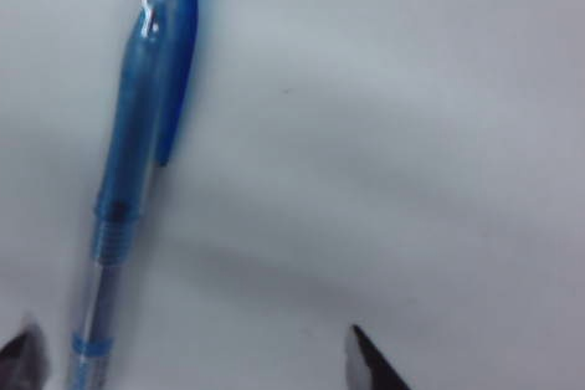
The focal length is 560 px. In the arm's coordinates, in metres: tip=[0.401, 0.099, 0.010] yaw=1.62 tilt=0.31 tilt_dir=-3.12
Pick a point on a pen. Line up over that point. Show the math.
Pen: at (157, 56)
Going straight down, the gripper lands at: (213, 212)
Gap right in the image ≈ -0.012 m
Gap up in the image ≈ 0.041 m
Image right, in the arm's axes = (cos(yaw), sin(yaw)) = (cos(1.62), sin(1.62)) = (-0.049, 0.999)
Image up, in the arm's axes = (-sin(yaw), cos(yaw)) = (-0.999, -0.049)
Move = gap right × image right + gap up × image up = -0.012 × (-0.049, 0.999) + 0.041 × (-0.999, -0.049) = (-0.040, -0.014) m
New position = tip + move = (0.401, 0.099) + (-0.040, -0.014) = (0.361, 0.085) m
Distance to move = √((-0.040)² + (-0.014)²) = 0.042 m
Lined up before the move (within 0.02 m)? 0.042 ≥ 0.02, so no
